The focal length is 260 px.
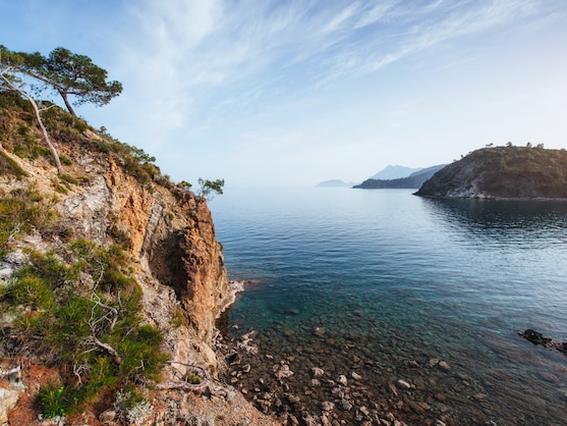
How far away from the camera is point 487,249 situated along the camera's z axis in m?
53.3

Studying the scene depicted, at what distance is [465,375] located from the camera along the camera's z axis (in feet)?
64.3

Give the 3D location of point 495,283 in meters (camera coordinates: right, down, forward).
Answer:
(29.04, 9.74, 36.37)

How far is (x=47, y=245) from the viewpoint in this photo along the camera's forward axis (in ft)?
44.5

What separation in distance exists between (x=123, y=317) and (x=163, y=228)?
11.3 m

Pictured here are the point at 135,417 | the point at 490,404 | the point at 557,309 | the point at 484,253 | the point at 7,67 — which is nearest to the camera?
the point at 135,417

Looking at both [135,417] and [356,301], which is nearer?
[135,417]

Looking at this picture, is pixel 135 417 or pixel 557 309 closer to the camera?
pixel 135 417

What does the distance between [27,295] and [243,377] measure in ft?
47.4

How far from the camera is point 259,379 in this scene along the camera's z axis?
62.8ft

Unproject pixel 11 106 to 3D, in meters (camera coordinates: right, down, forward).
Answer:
(-21.86, -8.53, 21.05)

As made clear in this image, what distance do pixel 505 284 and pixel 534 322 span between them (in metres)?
10.4

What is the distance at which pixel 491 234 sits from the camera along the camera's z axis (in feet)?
215

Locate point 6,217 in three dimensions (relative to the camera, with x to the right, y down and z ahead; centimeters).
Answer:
(-1361, 23, 1287)

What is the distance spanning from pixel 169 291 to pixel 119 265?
4.68 meters

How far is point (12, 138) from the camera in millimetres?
18056

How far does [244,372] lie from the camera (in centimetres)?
1996

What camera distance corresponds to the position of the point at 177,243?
23111mm

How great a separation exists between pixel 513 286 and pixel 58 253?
48.2m

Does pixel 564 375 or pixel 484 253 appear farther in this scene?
pixel 484 253

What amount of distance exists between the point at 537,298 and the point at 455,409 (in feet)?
83.6

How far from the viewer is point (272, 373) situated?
1983 cm

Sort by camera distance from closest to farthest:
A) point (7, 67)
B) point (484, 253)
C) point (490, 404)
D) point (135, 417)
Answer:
point (135, 417), point (490, 404), point (7, 67), point (484, 253)
